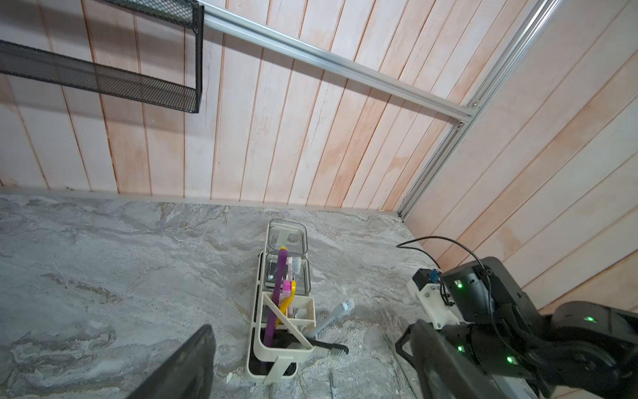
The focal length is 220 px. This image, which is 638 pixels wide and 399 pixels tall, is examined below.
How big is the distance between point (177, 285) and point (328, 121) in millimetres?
473

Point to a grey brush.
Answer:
(331, 319)

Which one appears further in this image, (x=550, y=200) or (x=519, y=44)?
(x=519, y=44)

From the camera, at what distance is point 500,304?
0.255 m

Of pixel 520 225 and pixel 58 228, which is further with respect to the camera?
pixel 520 225

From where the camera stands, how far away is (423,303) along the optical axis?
0.366 meters

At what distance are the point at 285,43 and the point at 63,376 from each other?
1.882 ft

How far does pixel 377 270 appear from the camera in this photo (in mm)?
591

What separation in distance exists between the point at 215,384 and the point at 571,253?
0.752 m

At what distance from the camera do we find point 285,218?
2.030 feet

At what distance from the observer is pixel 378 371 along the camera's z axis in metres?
0.405

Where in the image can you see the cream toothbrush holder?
(284, 331)

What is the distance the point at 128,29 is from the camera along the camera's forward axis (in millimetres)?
380

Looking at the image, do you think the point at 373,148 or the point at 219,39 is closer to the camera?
the point at 219,39

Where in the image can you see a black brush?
(333,347)

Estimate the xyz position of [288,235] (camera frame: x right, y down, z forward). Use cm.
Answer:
(-4.7, 5.6, 42.3)

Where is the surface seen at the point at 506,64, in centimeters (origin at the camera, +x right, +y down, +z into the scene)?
(51.9, -35.1, 60.1)

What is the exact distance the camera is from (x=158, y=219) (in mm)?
492

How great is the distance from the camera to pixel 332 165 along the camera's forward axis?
0.665 m

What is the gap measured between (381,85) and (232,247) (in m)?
0.490
